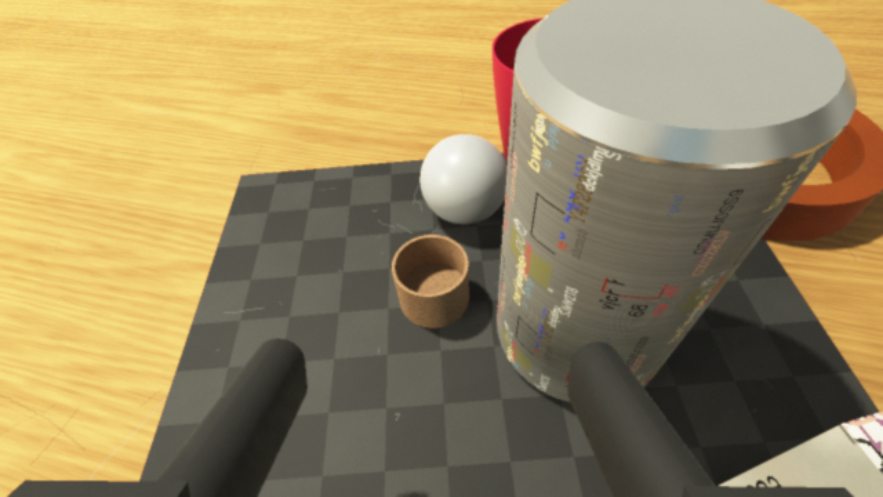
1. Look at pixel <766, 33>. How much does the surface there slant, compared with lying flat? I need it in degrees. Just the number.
0
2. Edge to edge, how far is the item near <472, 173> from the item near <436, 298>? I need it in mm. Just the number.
18
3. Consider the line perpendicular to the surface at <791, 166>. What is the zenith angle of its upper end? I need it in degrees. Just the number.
90
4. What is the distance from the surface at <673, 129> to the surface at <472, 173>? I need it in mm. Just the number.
123
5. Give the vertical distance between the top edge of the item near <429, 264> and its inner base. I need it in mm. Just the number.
19
